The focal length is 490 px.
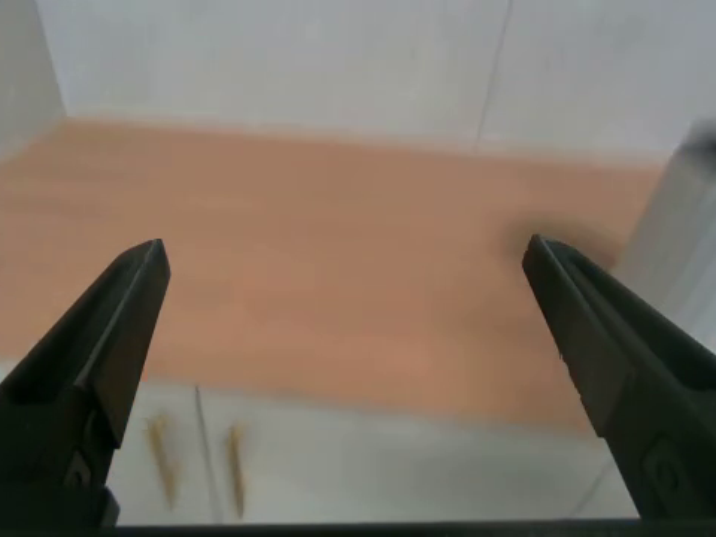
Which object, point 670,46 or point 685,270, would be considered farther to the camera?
point 670,46

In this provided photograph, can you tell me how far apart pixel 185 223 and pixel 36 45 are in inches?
20.47

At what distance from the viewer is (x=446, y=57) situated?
2.716 feet

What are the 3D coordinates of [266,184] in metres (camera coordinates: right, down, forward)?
(-0.131, -0.120, 0.682)

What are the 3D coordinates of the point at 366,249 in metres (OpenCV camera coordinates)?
(0.008, -0.022, 0.579)

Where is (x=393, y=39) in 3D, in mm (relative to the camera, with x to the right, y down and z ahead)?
(55, -376, 808)

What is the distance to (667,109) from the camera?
879 millimetres

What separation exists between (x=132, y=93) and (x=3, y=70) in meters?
0.203

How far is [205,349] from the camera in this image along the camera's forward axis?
432mm

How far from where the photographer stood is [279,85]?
85.6 centimetres

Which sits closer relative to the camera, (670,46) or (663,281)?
(663,281)

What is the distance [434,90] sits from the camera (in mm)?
862

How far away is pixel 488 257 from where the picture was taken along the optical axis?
1.941 feet

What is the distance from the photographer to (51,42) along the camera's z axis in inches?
32.07

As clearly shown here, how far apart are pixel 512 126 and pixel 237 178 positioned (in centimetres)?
50.9

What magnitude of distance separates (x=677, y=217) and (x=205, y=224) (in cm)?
47.9

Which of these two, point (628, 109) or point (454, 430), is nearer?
point (454, 430)

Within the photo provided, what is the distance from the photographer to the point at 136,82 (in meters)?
0.856

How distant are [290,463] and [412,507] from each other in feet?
0.567

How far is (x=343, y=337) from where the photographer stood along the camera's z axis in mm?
463

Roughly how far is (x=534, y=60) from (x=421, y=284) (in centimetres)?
51.4
